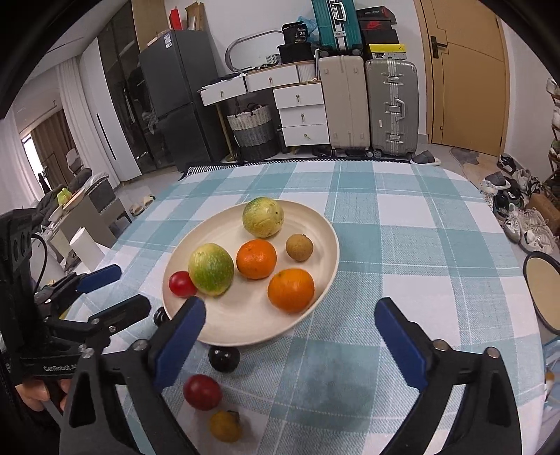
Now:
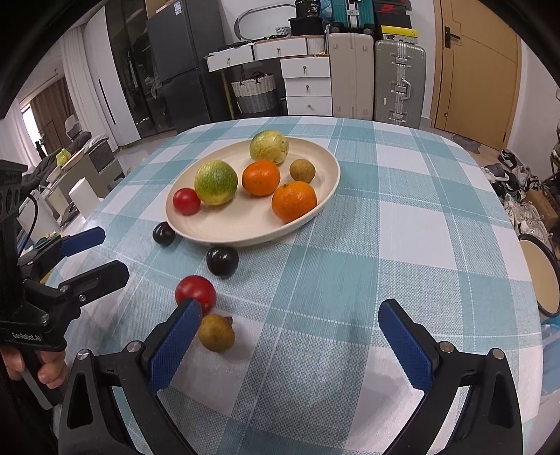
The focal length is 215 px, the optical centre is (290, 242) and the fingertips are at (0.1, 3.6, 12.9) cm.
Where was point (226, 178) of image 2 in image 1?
[219, 268]
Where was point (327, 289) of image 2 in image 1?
[328, 384]
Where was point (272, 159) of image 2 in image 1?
[267, 231]
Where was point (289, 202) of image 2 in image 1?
[285, 293]
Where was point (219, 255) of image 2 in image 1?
[221, 356]
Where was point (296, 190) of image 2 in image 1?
[291, 280]
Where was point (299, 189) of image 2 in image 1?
[294, 279]
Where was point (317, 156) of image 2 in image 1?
[314, 223]
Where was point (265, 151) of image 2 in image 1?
[258, 225]
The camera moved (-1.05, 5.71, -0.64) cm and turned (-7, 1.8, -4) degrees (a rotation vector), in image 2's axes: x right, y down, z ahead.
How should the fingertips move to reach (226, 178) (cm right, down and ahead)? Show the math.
In image 1: (219, 268)
Lens distortion: too large to triangulate
Depth ≈ 20.2 cm
Right of the camera ≈ -6.4 cm
Down from the camera ≈ -6.4 cm
From the fingertips = (right, down, depth) - fingertips = (-6.4, -6.4, 20.2) - (0.1, 3.6, 12.9) = (-6.5, -10.0, 7.3) cm
Between the fingers? no
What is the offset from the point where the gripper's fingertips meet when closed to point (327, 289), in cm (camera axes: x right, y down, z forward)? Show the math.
In image 1: (328, 384)
Lens distortion: too large to triangulate
Depth ≈ 15.4 cm
Right of the camera = (x - centre x) × depth / focal length = (327 - 290) × 15.4 / 215 = 2.7 cm
Down from the camera = (y - centre y) × depth / focal length = (289 - 242) × 15.4 / 215 = 3.4 cm
From the fingertips = (right, down, depth) - fingertips = (2.7, 3.4, 15.4) - (0.1, 3.6, 12.9) = (2.6, -0.2, 2.5) cm
Between the fingers? no
